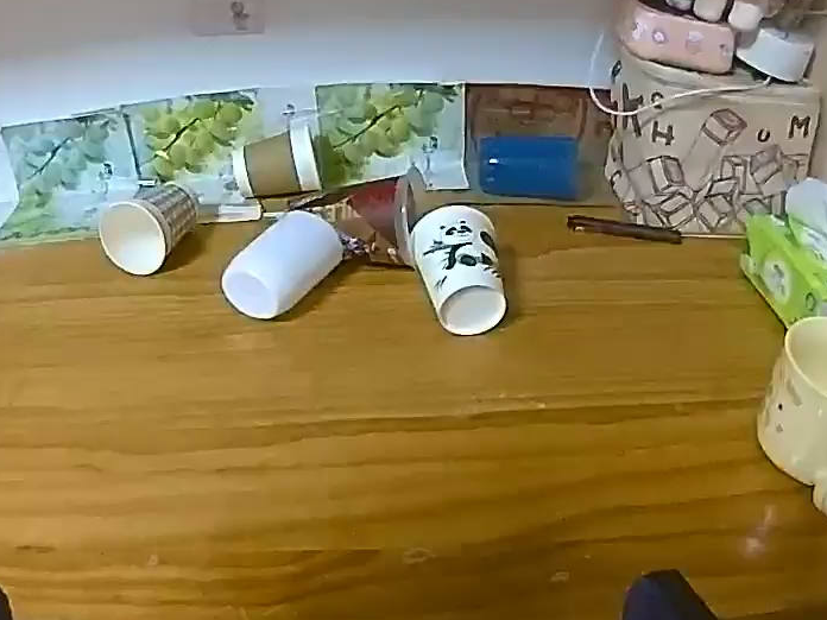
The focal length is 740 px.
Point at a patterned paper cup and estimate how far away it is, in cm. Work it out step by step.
Location: (147, 229)
Endpoints: (113, 263), (176, 185)
Span in the image = sqrt((176 - 113)^2 + (263 - 185)^2) = 100 px
Physical span: about 9.1 cm
Depth = focal length * physical span / span in the image = 740 * 9.1 / 100 = 67.3 cm
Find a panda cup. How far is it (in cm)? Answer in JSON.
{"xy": [462, 266], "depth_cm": 52.2}
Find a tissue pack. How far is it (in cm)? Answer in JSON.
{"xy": [814, 266], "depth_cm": 48.0}
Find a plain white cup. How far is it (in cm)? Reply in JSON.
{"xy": [279, 266], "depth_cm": 55.5}
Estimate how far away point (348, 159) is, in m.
0.760
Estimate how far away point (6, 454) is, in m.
0.487
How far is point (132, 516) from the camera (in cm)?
43.8
